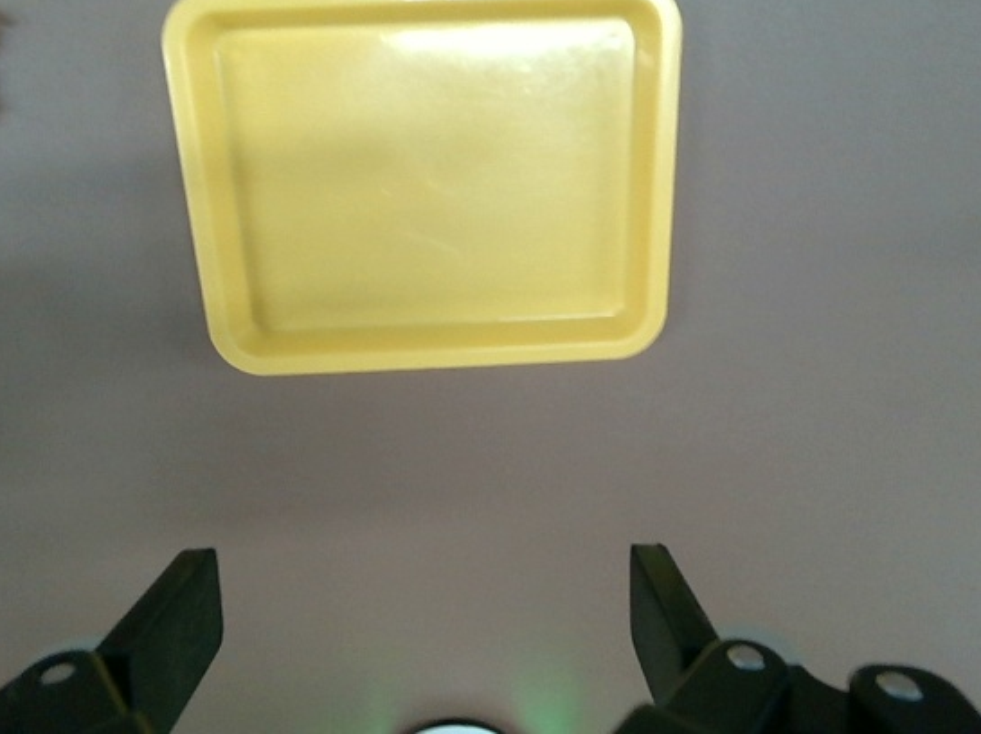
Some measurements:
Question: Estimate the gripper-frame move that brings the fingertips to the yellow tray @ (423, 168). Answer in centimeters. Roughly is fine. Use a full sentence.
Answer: To touch the yellow tray @ (423, 168), the robot must shift its gripper 2 centimetres left, 12 centimetres up and 35 centimetres forward.

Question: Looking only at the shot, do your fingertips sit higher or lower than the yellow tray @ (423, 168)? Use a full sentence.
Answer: The fingertips are lower in the shot.

